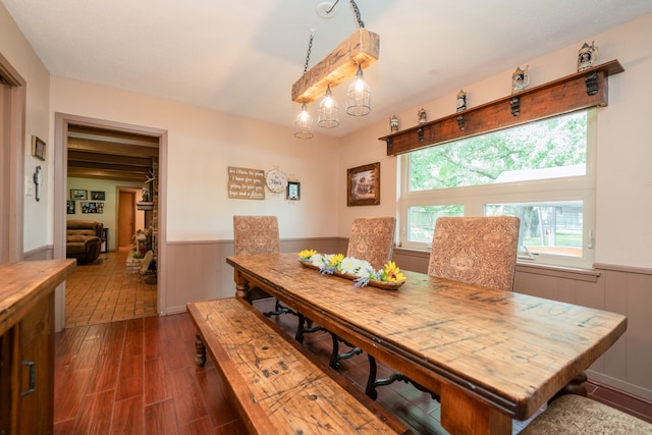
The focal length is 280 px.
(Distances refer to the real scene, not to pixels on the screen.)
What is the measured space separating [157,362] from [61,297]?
4.44 ft

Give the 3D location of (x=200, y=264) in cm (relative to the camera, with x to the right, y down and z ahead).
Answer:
(-147, 55, 327)

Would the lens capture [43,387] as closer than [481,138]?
Yes

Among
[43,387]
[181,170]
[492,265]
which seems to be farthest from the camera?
[181,170]

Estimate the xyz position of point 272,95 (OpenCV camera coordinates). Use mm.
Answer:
(-556, -1271, 2906)

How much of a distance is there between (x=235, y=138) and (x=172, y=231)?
4.43 feet

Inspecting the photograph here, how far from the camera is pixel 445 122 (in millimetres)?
2771

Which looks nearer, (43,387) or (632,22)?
(43,387)

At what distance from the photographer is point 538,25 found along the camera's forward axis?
1.84m

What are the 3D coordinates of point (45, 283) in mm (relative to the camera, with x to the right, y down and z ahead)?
(-913, 215, 909)

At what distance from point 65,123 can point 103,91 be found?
46 centimetres

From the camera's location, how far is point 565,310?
3.44 feet

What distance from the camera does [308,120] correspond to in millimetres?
2014

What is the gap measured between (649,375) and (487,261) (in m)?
1.30

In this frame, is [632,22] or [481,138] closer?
[632,22]

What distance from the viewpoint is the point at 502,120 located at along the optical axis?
7.68 ft

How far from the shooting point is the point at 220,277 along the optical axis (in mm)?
3389

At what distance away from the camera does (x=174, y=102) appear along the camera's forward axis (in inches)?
123

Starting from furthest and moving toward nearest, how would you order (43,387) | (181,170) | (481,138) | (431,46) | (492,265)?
(181,170) > (481,138) > (431,46) > (492,265) > (43,387)

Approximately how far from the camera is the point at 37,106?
7.42 ft

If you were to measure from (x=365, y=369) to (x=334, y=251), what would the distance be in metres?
2.37

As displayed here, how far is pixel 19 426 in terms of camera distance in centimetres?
87

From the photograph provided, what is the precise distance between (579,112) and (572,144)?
0.75ft
